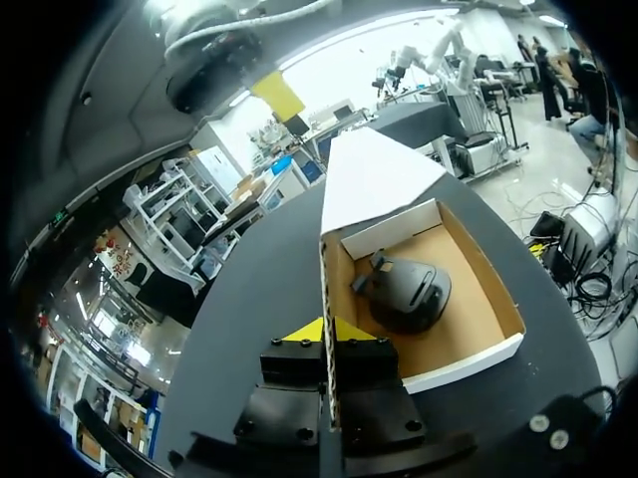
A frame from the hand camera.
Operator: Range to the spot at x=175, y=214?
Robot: ~242.4 cm.
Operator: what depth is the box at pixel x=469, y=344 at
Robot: ~14.0 cm.
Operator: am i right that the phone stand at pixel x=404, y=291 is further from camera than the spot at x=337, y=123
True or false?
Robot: False.
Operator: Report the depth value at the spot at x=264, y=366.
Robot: ~6.9 cm.
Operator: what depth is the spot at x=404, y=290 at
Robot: ~19.7 cm.
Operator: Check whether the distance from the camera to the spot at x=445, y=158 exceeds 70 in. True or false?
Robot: False.
